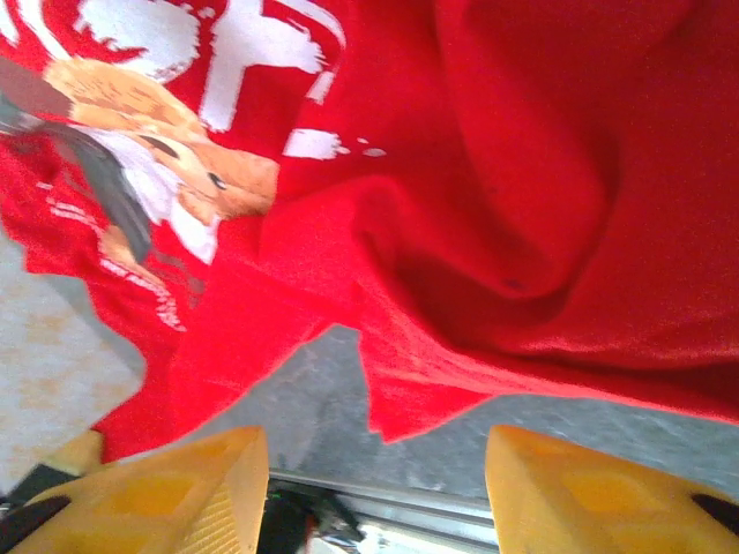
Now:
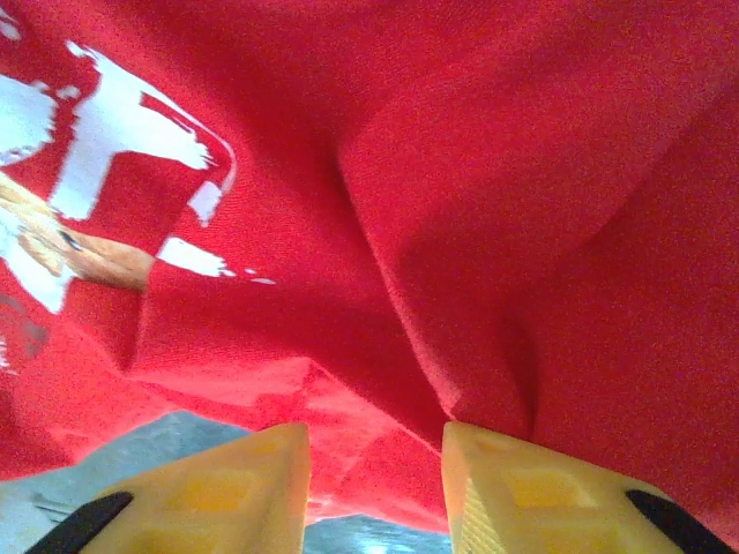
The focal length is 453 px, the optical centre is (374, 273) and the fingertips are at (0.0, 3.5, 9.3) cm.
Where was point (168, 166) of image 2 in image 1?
[288, 76]
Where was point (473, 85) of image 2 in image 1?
out of view
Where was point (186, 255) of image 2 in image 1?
[306, 144]
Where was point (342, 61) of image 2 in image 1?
out of view
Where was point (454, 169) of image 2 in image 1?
out of view
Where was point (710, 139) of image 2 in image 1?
out of view
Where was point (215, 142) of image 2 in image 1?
[326, 33]
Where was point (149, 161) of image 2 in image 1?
[273, 72]
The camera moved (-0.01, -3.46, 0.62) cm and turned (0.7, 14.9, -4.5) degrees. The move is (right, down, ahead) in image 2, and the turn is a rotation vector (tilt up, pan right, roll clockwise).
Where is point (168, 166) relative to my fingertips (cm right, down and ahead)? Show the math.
Same point in image 1: (288, 76)
Lens distortion: small
Without the rotation = (288, 76) rotated by (-0.7, -14.9, 4.5) degrees = (175, 55)
Parallax in y = 55 - 166 = -111 px
Pixels from centre = 55 - 273 = -218 px
Depth = (focal length * move down - pixels from centre * move ahead) / parallax = (453 * (-3.46) - (-218) * 0.62) / (-111) = (-1567.38 - (-135.16)) / (-111) = -1432.22 / (-111) = 12.9 cm
Right of the camera = (x - centre x) * depth / focal length = (168 - 374) * 12.9 / 453 = -5.9 cm
Down from the camera = (y - centre y) * depth / focal length = (166 - 273) * 12.9 / 453 = -3.0 cm
Offset = (right, down, depth) - fingertips = (-5.9, -3.0, 12.9) - (0.0, 3.5, 9.3) = (-5.9, -6.5, 3.6) cm
Would closing now pinch that exact spot? no
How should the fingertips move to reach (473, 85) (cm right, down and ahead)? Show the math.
Same point in image 1: out of view, so can't triangulate
Depth: about 7.7 cm
Right of the camera = (x - centre x) * depth / focal length = (473 - 374) * 7.7 / 453 = 1.7 cm
Down from the camera = (y - centre y) * depth / focal length = (85 - 273) * 7.7 / 453 = -3.2 cm
Offset = (right, down, depth) - fingertips = (1.7, -3.2, 7.7) - (0.0, 3.5, 9.3) = (1.7, -6.7, -1.6) cm
Would closing now pinch that exact spot? no
